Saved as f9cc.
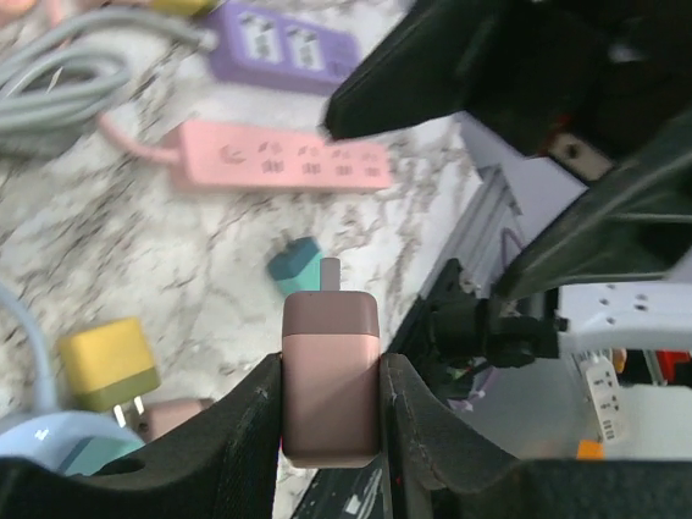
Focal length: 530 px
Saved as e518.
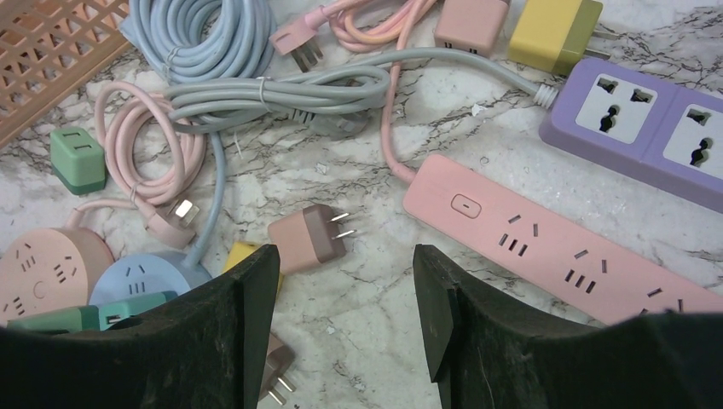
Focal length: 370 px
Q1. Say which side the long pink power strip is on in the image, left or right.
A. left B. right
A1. B. right

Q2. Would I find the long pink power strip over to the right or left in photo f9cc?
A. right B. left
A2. B. left

